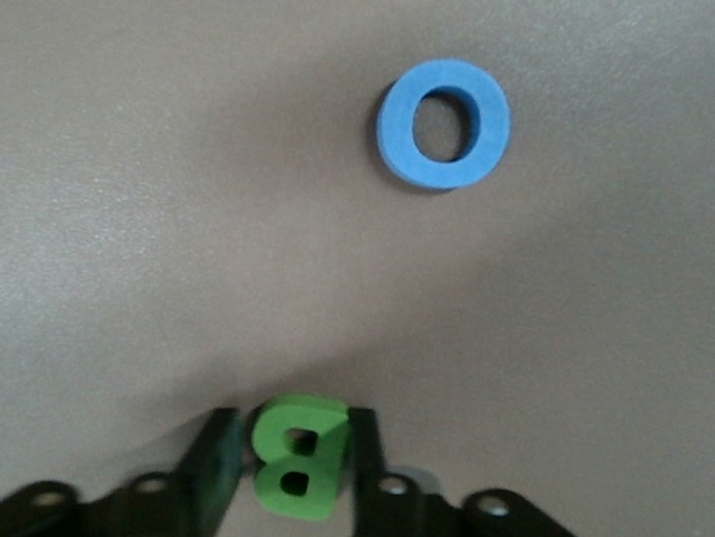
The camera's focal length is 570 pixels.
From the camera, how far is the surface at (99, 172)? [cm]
About 14.3 centimeters.
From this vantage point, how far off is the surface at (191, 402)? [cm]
Close to 15.5 centimeters.
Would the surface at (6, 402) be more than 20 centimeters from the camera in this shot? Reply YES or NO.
NO
